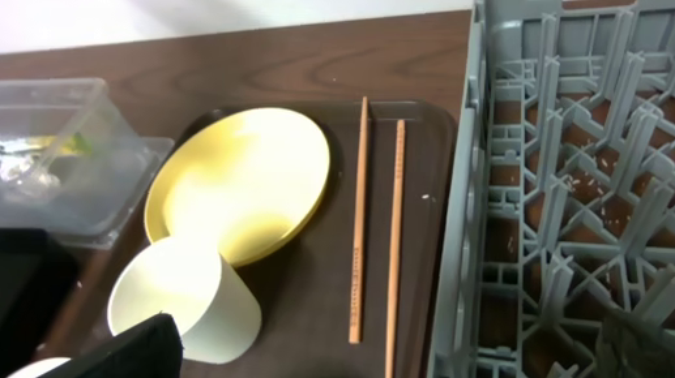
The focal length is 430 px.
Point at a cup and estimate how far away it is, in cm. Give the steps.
Position in the image: (179, 282)
Opposite edges: (120, 276), (259, 322)
Apparent span = sqrt((259 - 120)**2 + (322 - 276)**2) = 146 px
Physical span ~ 9.9 cm
Depth = focal length * physical span / apparent span = 430 * 9.9 / 146 = 29.2 cm
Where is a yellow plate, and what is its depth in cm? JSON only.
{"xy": [240, 183], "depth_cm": 41.9}
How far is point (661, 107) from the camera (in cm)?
35.4
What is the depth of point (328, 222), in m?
0.369
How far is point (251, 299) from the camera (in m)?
0.320
